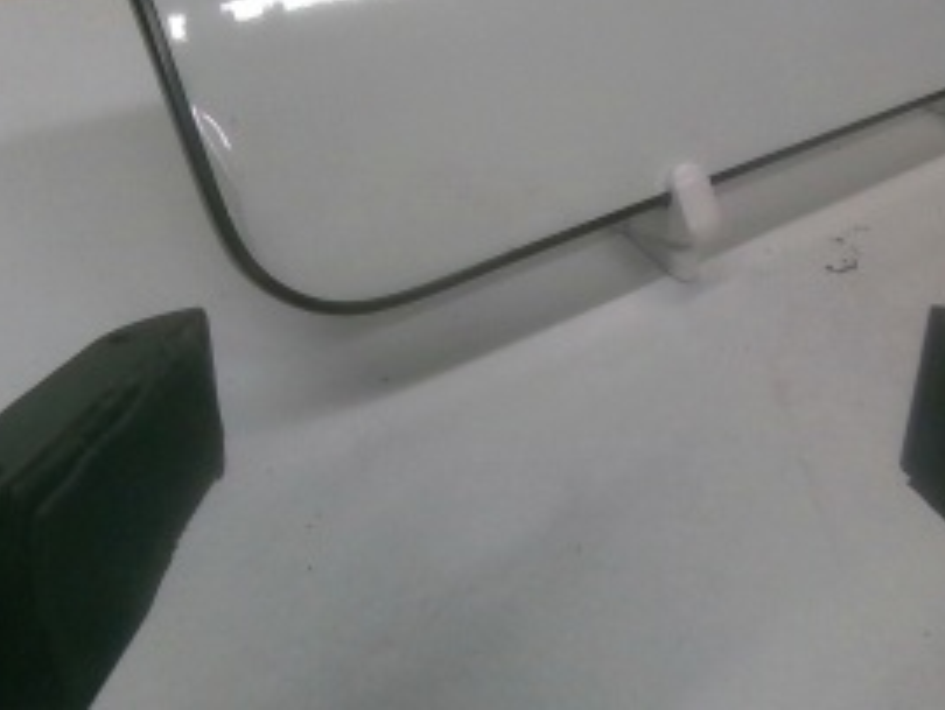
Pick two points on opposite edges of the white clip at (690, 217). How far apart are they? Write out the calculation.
True span ≈ 2.8 cm
Opposite edges: (654, 262), (712, 191)
Span in pixels = √((712 − 654)² + (262 − 191)²) = 92 px
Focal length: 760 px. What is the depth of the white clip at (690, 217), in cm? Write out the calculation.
Depth = focal length × true span ÷ span in pixels = 760 × 2.8 ÷ 92 = 23.1 cm
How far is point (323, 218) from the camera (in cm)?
17.4
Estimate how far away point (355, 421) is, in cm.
18.8
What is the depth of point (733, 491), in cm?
18.1
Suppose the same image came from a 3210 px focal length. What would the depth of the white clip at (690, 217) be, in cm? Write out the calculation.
Depth = focal length × true span ÷ span in pixels = 3210 × 2.8 ÷ 92 = 97.7 cm
